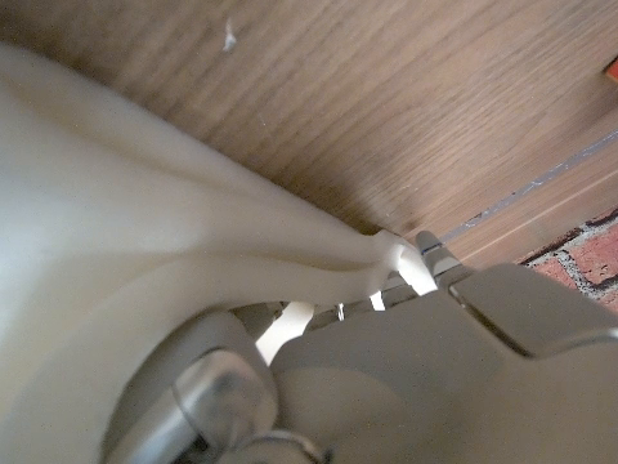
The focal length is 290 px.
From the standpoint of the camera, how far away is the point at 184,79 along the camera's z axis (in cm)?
8.9

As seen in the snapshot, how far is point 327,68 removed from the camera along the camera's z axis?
102 millimetres

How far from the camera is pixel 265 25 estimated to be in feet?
0.28

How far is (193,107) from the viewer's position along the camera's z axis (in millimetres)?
96

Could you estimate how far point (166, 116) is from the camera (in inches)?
3.66

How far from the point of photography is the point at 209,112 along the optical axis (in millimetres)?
99
